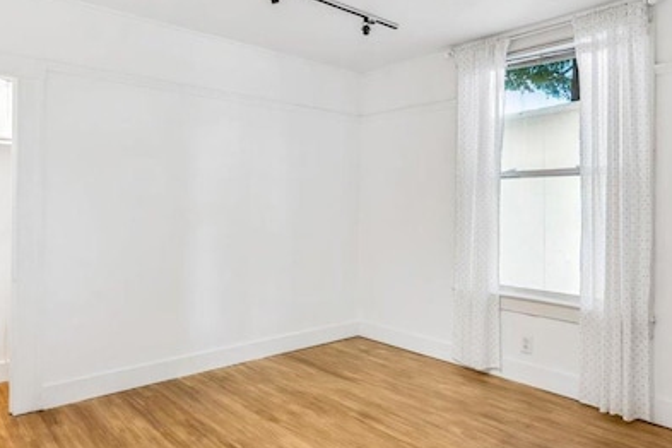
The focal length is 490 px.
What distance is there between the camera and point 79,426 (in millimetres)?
3121

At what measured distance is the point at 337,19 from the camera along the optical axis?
12.3 feet

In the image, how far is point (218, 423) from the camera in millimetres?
3189

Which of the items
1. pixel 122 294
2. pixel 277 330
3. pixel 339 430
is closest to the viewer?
pixel 339 430

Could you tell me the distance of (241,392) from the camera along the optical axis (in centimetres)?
370

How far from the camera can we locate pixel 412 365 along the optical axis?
4.36m

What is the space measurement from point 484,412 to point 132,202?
2.96 metres

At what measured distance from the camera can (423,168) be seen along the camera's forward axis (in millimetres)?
4720

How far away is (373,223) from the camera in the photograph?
519cm

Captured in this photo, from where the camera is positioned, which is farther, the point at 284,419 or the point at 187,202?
the point at 187,202

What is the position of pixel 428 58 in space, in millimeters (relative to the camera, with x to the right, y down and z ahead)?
(886, -1579, 4664)

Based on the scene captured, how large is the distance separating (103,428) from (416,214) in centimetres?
312

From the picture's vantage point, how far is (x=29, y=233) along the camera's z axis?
3.29 metres

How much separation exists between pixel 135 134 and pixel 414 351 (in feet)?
10.3

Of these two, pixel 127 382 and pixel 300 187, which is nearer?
pixel 127 382

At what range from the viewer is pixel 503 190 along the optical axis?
4.19 meters

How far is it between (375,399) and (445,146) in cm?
233

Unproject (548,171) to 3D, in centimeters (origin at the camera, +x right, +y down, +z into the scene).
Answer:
(168, -41, 386)

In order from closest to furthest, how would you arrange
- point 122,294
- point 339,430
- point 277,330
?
1. point 339,430
2. point 122,294
3. point 277,330

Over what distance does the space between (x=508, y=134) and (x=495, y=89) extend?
0.39 m

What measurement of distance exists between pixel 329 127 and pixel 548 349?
2.90m

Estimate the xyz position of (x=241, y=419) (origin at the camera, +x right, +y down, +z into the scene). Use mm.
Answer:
(-615, 1283, 3241)

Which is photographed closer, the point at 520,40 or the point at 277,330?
the point at 520,40
